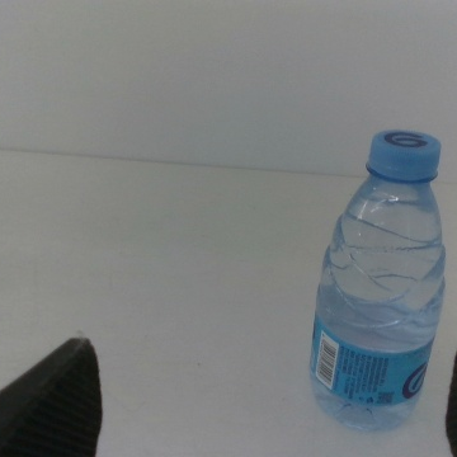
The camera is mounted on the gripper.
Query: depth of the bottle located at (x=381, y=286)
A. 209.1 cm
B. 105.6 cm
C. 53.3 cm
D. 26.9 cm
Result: D
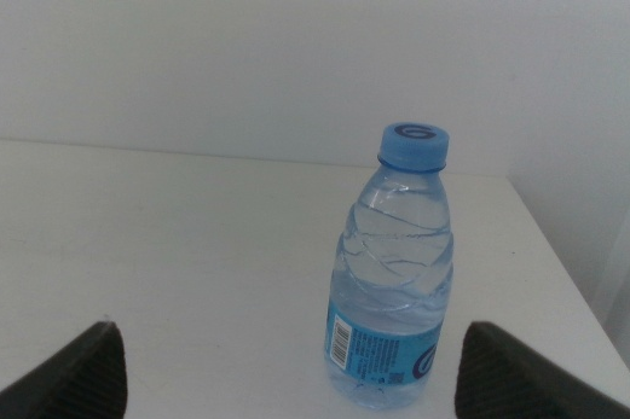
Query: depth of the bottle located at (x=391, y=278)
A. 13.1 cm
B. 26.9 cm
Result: B
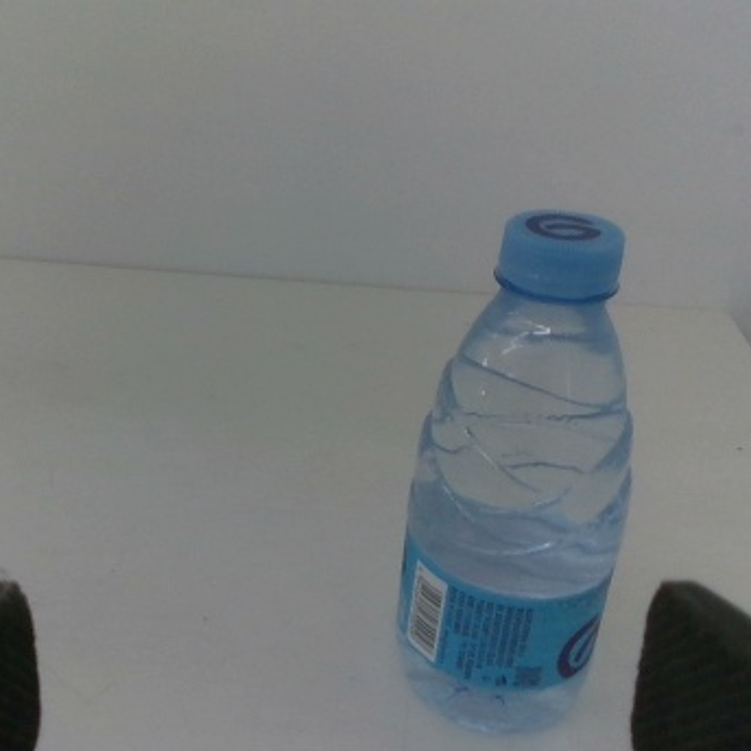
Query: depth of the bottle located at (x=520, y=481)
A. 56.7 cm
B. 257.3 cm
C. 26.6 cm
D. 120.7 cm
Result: C
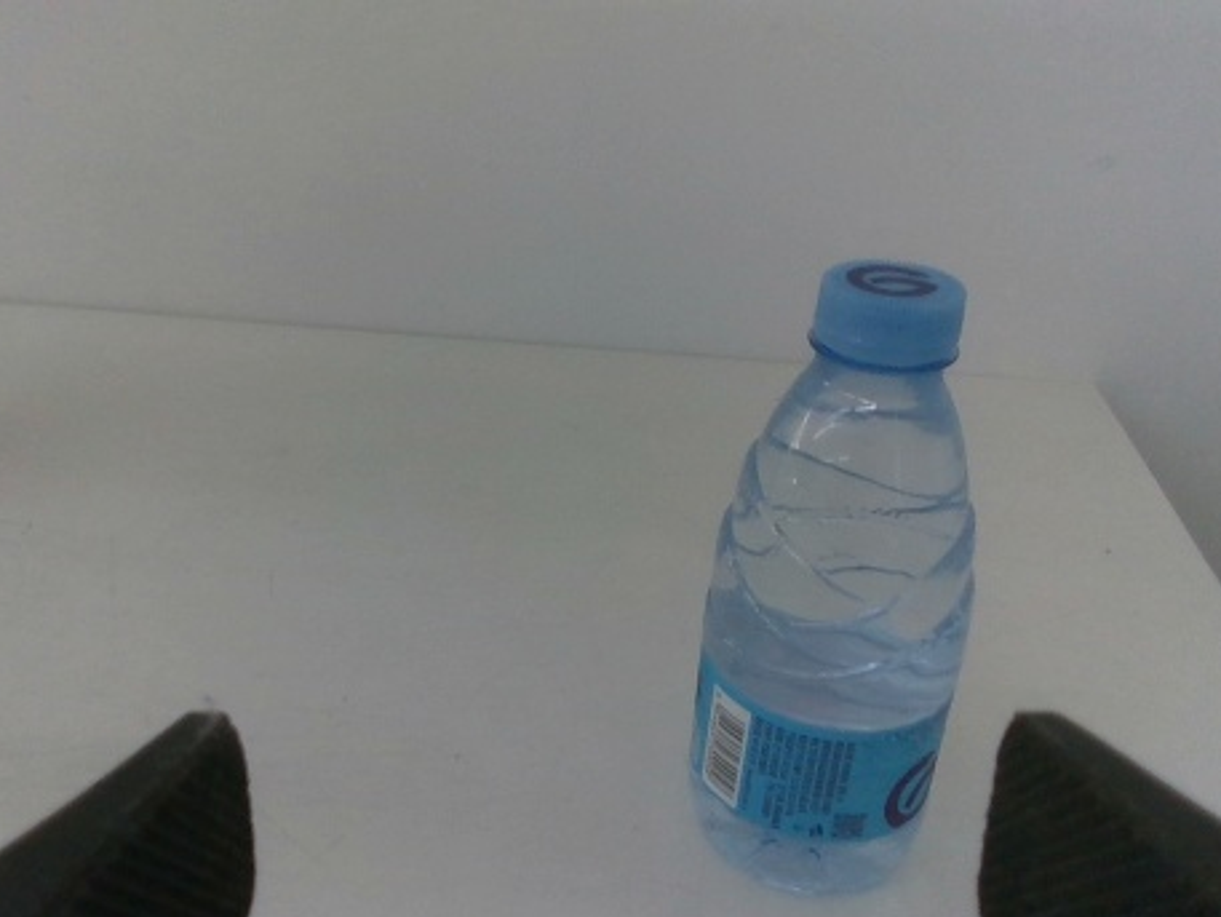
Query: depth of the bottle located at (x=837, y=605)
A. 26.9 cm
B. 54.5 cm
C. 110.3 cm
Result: A
